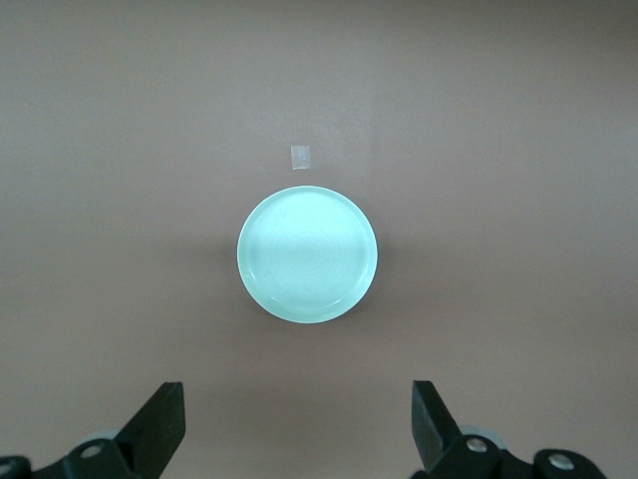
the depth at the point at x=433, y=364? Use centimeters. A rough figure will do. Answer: 56
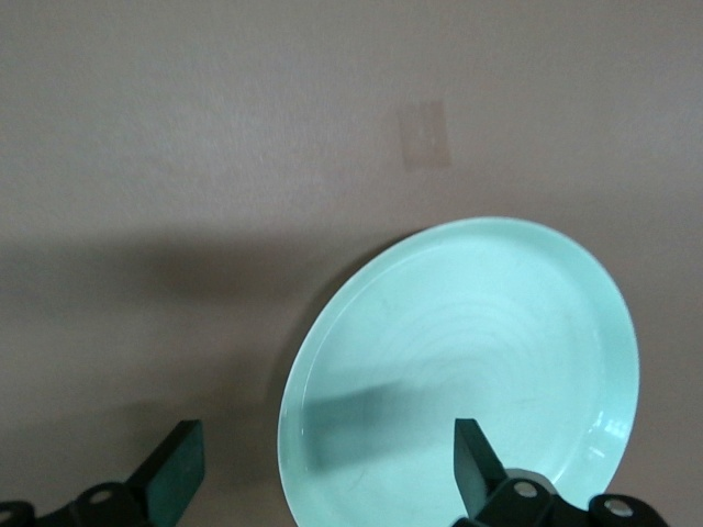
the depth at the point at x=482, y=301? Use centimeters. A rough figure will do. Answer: 21
